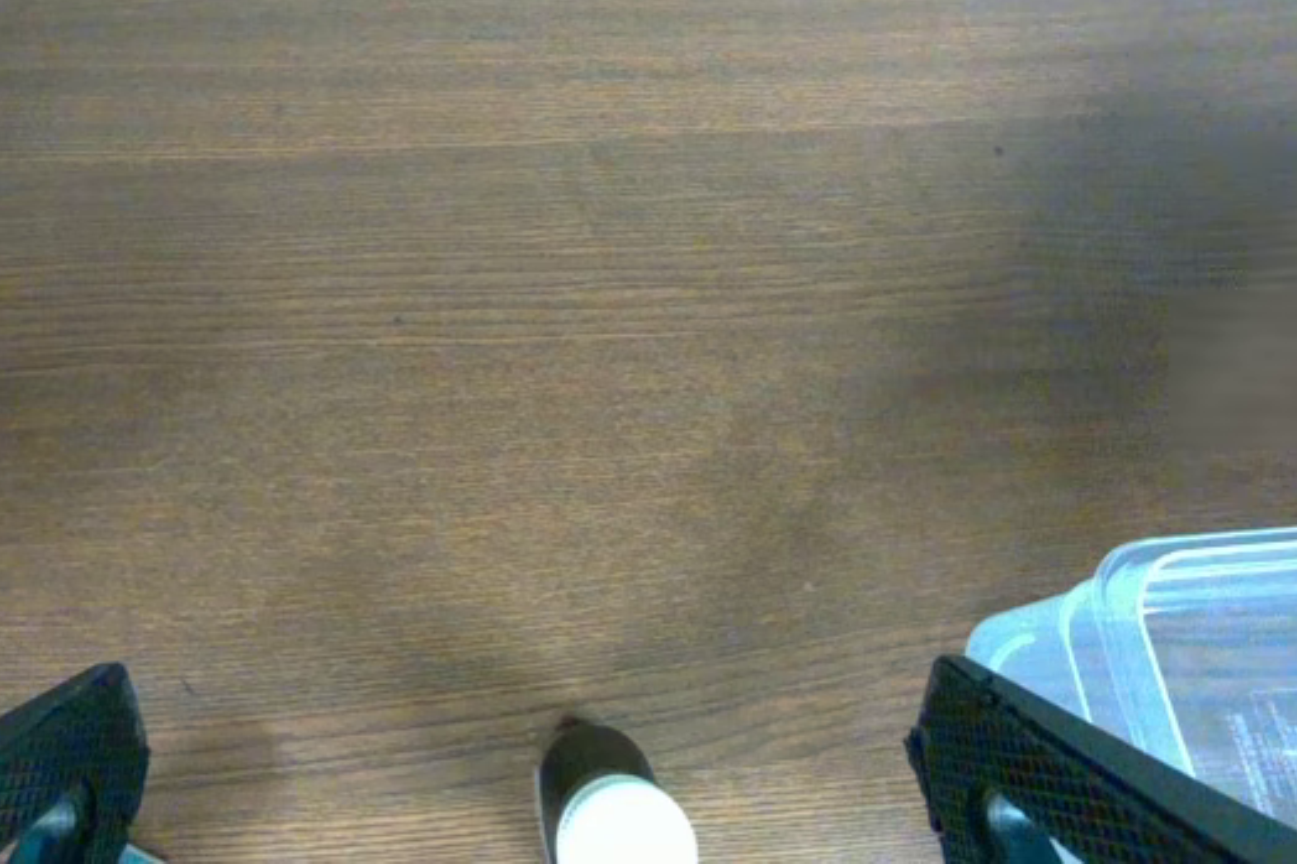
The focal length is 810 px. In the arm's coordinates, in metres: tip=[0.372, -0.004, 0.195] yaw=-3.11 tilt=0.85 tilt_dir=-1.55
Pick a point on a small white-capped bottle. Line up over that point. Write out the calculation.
Small white-capped bottle: pixel (615, 823)
Going straight down, the gripper lands at: (527, 737)
Error right in the image ~ 0.019 m
Error up in the image ~ -0.020 m
Image right, in the arm's axes = (cos(yaw), sin(yaw)) = (cos(-3.11), sin(-3.11)) = (-1.000, -0.032)
Image up, in the arm's axes = (-sin(yaw), cos(yaw)) = (0.032, -1.000)
Move = error right * image right + error up * image up = 0.019 * (-1.000, -0.032) + (-0.020) * (0.032, -1.000) = (-0.020, 0.019) m
Target = tip + move = (0.372, -0.004) + (-0.020, 0.019) = (0.352, 0.015) m
Length of the move = sqrt((-0.020)**2 + 0.019**2) = 0.028 m
Lined up before moving (within 0.02 m)? 0.028 >= 0.02, so no
